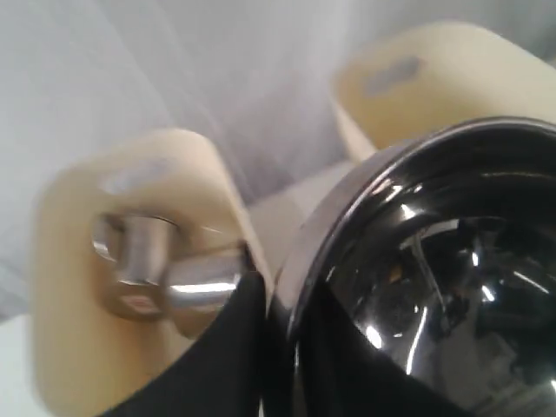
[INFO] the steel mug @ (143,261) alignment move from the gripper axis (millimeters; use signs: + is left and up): (138, -153)
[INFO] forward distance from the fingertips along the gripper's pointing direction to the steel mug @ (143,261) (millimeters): 287
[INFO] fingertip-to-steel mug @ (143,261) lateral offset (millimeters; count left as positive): 138
